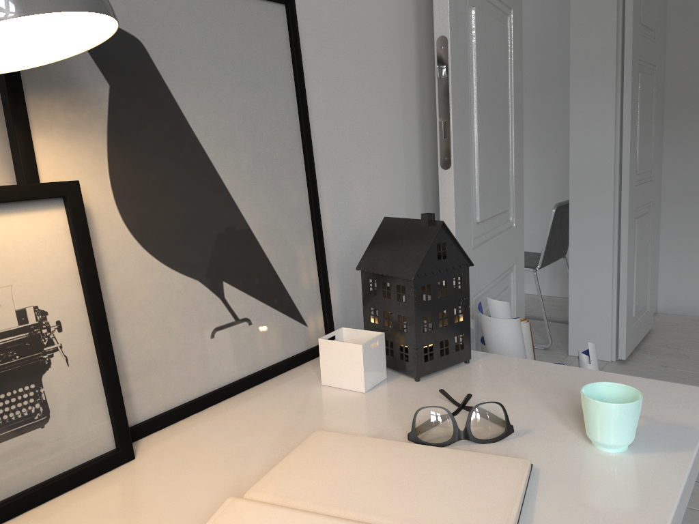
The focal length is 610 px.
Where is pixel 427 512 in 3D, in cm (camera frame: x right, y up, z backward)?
(7, -23, -55)

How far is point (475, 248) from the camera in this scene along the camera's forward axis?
4.72ft

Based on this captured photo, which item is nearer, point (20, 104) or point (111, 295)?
point (20, 104)

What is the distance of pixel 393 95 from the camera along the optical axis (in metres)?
1.36

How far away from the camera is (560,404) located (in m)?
0.81

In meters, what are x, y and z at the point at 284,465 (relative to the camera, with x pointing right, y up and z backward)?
(-0.07, -0.22, -0.66)

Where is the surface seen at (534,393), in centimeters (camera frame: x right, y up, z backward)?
(26, -19, -85)

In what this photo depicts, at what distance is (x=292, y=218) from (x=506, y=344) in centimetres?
60

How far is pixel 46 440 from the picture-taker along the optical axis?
65 centimetres

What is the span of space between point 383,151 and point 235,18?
50 centimetres

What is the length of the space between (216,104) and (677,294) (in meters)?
3.81

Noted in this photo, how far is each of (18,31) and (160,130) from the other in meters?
0.24

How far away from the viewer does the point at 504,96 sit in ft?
5.33

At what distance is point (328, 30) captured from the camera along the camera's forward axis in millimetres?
1169

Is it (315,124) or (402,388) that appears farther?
(315,124)

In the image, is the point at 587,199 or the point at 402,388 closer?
the point at 402,388

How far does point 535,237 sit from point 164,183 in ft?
13.2

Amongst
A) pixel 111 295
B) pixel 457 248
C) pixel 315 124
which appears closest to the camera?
pixel 111 295

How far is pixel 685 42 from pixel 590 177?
1.36 m

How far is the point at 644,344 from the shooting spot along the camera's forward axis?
10.9ft

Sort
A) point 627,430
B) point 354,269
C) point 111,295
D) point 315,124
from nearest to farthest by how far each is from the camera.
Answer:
point 627,430 < point 111,295 < point 315,124 < point 354,269

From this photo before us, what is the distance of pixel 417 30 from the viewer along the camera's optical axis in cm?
142

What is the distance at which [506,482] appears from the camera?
1.98ft
